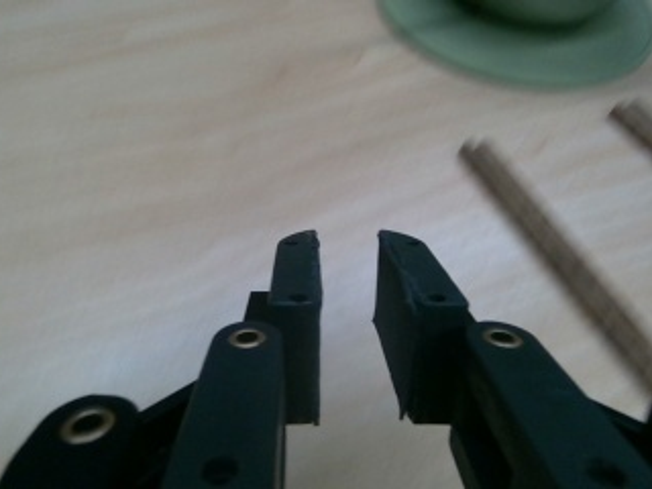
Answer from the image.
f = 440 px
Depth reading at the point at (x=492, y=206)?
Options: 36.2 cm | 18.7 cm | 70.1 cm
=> 18.7 cm
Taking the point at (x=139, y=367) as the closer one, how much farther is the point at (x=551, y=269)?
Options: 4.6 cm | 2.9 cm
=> 2.9 cm
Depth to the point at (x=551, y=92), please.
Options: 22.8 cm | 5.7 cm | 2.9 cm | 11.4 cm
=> 22.8 cm
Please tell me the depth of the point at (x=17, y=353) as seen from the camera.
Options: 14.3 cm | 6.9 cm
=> 14.3 cm
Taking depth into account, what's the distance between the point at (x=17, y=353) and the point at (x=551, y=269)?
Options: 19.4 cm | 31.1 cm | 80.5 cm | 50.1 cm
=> 19.4 cm
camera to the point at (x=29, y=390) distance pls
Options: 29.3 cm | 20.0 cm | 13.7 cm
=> 13.7 cm
